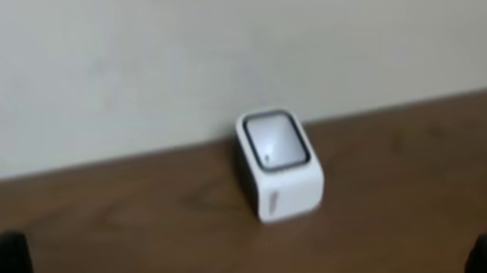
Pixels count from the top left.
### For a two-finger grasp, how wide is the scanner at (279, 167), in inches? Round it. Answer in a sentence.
Measured across, the scanner at (279, 167) comes to 4 in.

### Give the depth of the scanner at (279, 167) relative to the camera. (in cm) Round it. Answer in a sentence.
In this image, the depth of the scanner at (279, 167) is roughly 56 cm.

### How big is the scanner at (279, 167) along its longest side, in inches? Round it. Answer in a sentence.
The length of the scanner at (279, 167) is about 6 in.

